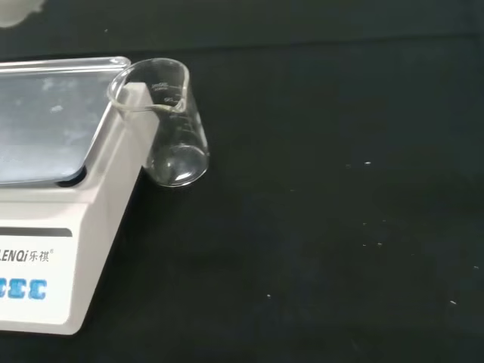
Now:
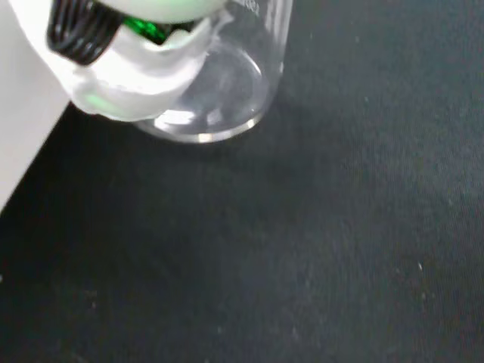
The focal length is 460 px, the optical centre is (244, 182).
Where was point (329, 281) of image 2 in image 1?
[227, 226]
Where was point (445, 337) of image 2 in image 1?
[263, 237]
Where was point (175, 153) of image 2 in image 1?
[174, 193]
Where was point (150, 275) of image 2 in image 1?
[168, 234]
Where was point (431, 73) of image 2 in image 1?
[278, 139]
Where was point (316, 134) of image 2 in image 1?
[227, 176]
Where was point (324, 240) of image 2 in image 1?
[227, 214]
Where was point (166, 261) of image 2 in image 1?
[173, 229]
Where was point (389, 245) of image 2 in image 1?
[249, 211]
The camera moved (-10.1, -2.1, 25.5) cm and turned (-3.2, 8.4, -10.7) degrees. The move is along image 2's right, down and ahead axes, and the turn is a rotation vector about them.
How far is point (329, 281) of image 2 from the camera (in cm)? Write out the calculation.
Match in image 1: (227, 226)
Lens distortion: small
Without the rotation = (227, 226) rotated by (3.2, -8.4, 10.7) degrees = (154, 191)
Parallax in x = 154 - 329 = -175 px
Pixels from centre = 154 - 244 = -90 px
Depth = (focal length * move right - pixels from centre * move ahead) / parallax = (460 * (-10.1) - (-90) * 25.5) / (-175) = (-4646 - (-2295)) / (-175) = -2351 / (-175) = 13.4 cm
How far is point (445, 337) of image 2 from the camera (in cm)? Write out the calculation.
Match in image 1: (263, 237)
Lens distortion: small
Without the rotation = (263, 237) rotated by (3.2, -8.4, 10.7) degrees = (188, 208)
Parallax in x = 188 - 445 = -257 px
Pixels from centre = 188 - 244 = -56 px
Depth = (focal length * move right - pixels from centre * move ahead) / parallax = (460 * (-10.1) - (-56) * 25.5) / (-257) = (-4646 - (-1428)) / (-257) = -3218 / (-257) = 12.5 cm
